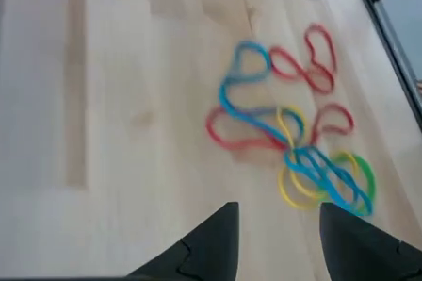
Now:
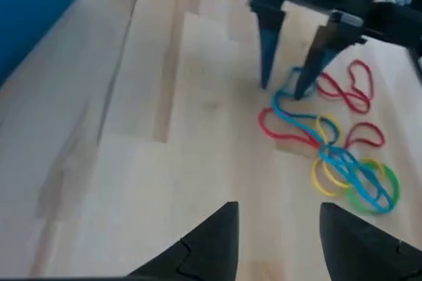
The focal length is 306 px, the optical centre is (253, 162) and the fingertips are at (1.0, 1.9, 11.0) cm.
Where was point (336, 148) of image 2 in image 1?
[303, 147]
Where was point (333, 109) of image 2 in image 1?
[294, 95]
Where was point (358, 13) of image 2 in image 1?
out of view
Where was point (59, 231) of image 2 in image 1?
out of view
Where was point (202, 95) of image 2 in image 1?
[128, 106]
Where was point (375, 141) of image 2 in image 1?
[344, 127]
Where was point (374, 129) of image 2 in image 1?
[341, 111]
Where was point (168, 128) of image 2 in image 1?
[86, 165]
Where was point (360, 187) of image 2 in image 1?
[334, 192]
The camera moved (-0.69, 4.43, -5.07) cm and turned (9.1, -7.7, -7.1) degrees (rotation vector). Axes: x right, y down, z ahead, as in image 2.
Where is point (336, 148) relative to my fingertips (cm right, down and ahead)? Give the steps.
Same point in image 1: (303, 147)
Lens distortion: small
With the camera's turn undone = (303, 147) rotated by (-9.1, 7.7, 7.1) degrees = (345, 205)
Parallax in y = 205 - 148 = 57 px
Pixels from centre = 205 - 162 = 43 px
Depth = (focal length * move down - pixels from centre * move ahead) / parallax = (306 * 4.43 - 43 * (-5.07)) / 57 = (1355.58 - (-218.01)) / 57 = 1573.59 / 57 = 27.6 cm
Right of the camera = (x - centre x) * depth / focal length = (336 - 253) * 27.6 / 306 = 7.5 cm
Down from the camera = (y - centre y) * depth / focal length = (148 - 162) * 27.6 / 306 = -1.3 cm
Offset = (right, down, depth) - fingertips = (7.5, -1.3, 27.6) - (1.0, 1.9, 11.0) = (6.5, -3.2, 16.6) cm
Would the fingertips close on that exact spot? no
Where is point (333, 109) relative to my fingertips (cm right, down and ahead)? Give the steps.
Same point in image 1: (294, 95)
Lens distortion: small
With the camera's turn undone = (294, 95) rotated by (-9.1, 7.7, 7.1) degrees = (341, 152)
Parallax in y = 152 - 109 = 43 px
Pixels from centre = 152 - 162 = -10 px
Depth = (focal length * move down - pixels from centre * move ahead) / parallax = (306 * 4.43 - (-10) * (-5.07)) / 43 = (1355.58 - 50.7) / 43 = 1304.88 / 43 = 30.3 cm
Right of the camera = (x - centre x) * depth / focal length = (333 - 253) * 30.3 / 306 = 7.9 cm
Down from the camera = (y - centre y) * depth / focal length = (109 - 162) * 30.3 / 306 = -5.2 cm
Offset = (right, down, depth) - fingertips = (7.9, -5.2, 30.3) - (1.0, 1.9, 11.0) = (6.9, -7.1, 19.3) cm
Would the fingertips close on that exact spot? no
